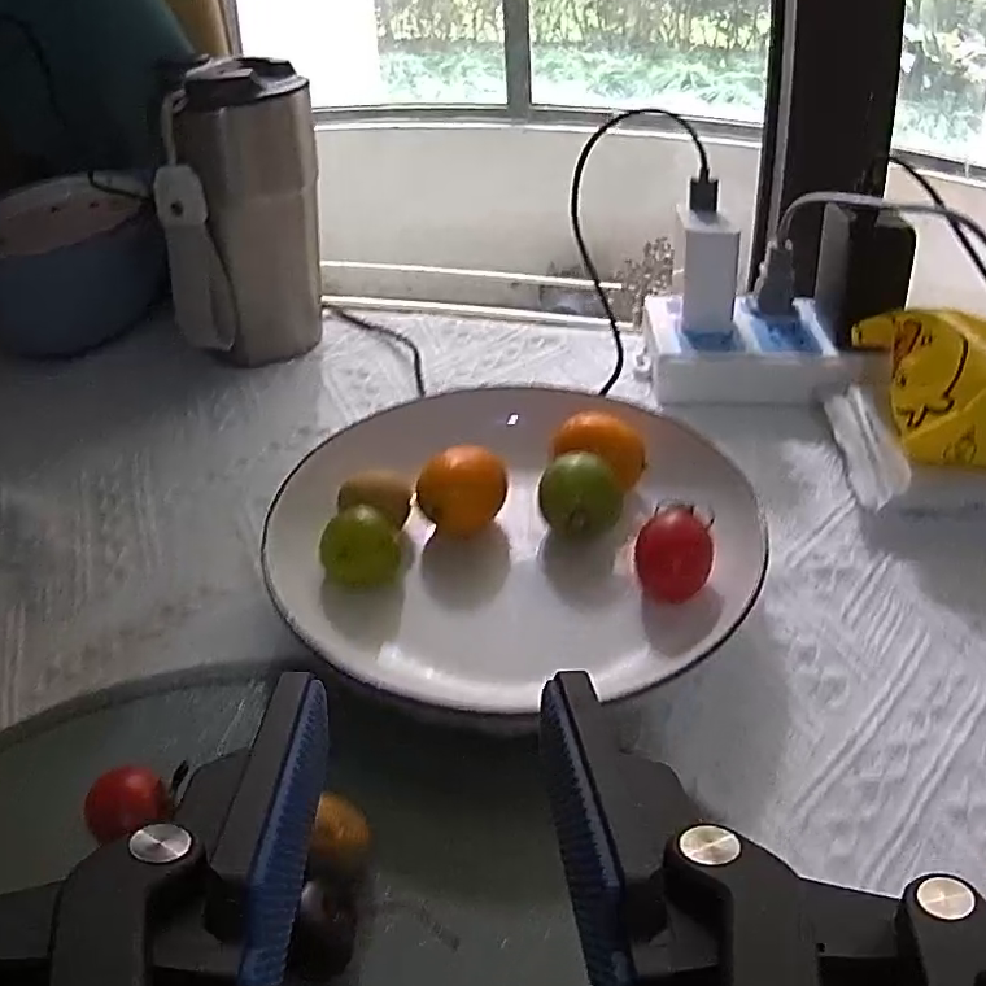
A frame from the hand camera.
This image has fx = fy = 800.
**Taking x as the pixel column, increasing rightward, which object would argmax over x return: the red tomato at (673,552) or the steel tumbler?**
the red tomato

**If someone denied that the yellow fruit at (343,830) is farther from the camera than the steel tumbler, would they be wrong or right?**
right

**To check whether a tray fits between them, you run a ruler from the yellow fruit at (343,830) toward the red tomato at (673,552). Which way in the picture does it point, right or left?**
right

**If the image is cropped to the columns between its left edge and the power strip's center, is the yellow fruit at (343,830)'s center inside the crop?**
yes

**If I tell a helper to swap the steel tumbler with the power strip, in which direction would they carry the steel tumbler across the image, left or right?**
right

**Poking the blue bowl at (55,273) so it moves toward the image's vertical centre line: left or right side?**
left

